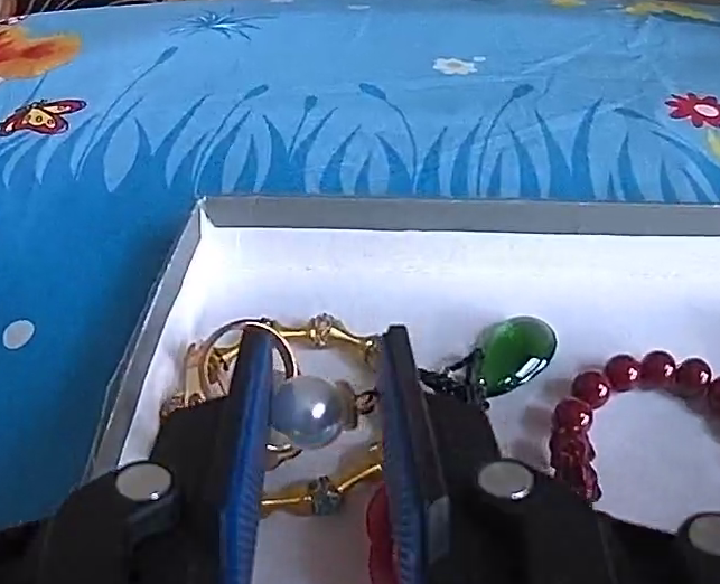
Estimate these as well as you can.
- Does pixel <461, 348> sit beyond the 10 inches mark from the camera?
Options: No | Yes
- No
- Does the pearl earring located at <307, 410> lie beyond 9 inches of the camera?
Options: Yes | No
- No
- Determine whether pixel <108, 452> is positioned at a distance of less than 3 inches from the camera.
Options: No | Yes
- No
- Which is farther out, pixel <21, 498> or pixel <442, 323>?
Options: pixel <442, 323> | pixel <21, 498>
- pixel <442, 323>
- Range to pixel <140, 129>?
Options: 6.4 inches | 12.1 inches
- 12.1 inches
